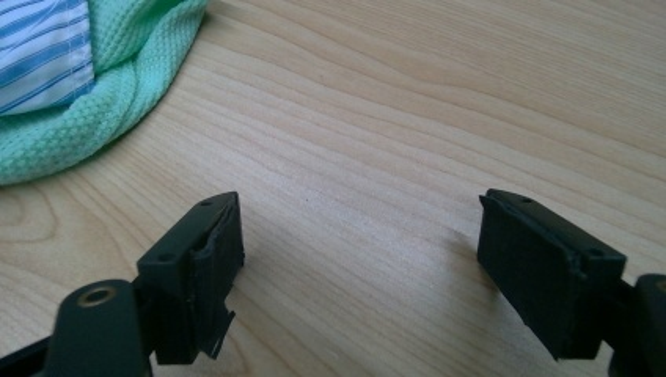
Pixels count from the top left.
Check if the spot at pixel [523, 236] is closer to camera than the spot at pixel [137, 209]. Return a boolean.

true

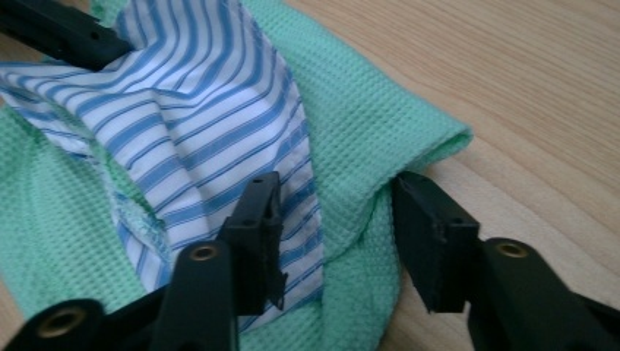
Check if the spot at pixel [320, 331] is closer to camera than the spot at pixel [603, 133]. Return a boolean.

true

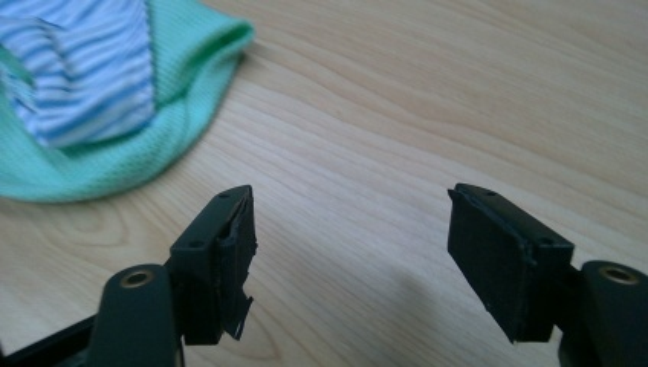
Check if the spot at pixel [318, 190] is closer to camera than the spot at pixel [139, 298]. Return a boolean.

false

